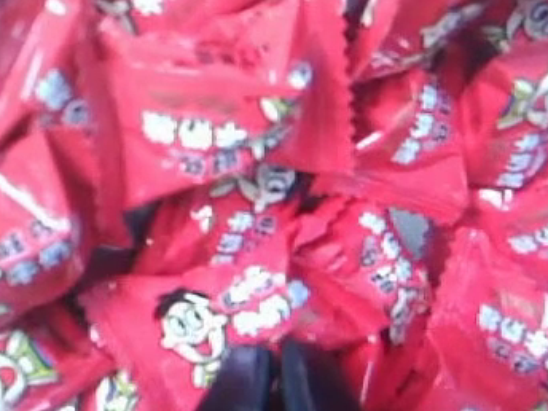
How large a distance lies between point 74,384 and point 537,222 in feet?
0.282

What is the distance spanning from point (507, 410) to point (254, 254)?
55 millimetres

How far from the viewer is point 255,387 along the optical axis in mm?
99

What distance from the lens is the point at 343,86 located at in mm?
119

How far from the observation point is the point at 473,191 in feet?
0.477

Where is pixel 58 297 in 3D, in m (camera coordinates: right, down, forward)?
(-0.034, 0.014, 0.124)

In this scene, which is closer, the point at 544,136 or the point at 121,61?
the point at 121,61

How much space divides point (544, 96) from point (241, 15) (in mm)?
49

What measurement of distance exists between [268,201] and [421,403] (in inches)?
1.72

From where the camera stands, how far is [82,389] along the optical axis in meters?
0.126

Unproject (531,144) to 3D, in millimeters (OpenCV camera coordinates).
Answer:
(43, -10, 132)

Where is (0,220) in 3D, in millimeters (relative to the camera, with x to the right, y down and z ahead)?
(-37, 2, 107)

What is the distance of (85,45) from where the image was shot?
0.107 meters

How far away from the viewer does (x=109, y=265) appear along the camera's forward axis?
12.5cm

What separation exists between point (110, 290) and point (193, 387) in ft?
0.065

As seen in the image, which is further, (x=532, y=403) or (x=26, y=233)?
(x=532, y=403)

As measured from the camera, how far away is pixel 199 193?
0.399ft

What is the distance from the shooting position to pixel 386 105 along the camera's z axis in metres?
0.123

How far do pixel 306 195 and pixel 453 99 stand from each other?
2.9 cm

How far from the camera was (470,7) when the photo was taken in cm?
11.2

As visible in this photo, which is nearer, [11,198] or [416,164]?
[11,198]
